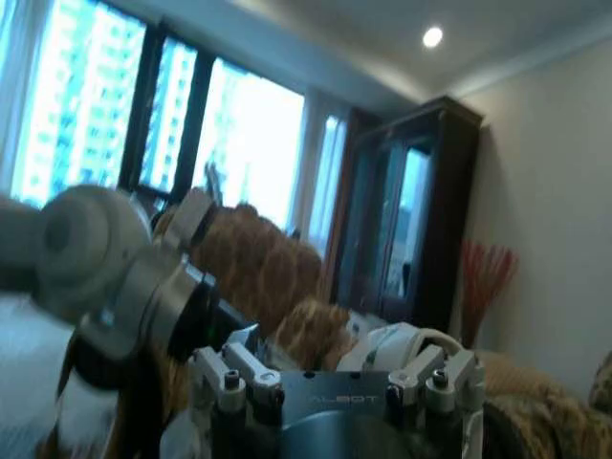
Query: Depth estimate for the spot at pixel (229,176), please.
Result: 373.6 centimetres
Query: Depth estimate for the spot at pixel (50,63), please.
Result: 289.7 centimetres
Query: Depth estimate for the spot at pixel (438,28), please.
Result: 259.3 centimetres
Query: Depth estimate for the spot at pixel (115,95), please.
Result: 313.5 centimetres
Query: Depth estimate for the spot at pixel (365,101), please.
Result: 367.5 centimetres
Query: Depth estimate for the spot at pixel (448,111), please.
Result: 249.3 centimetres
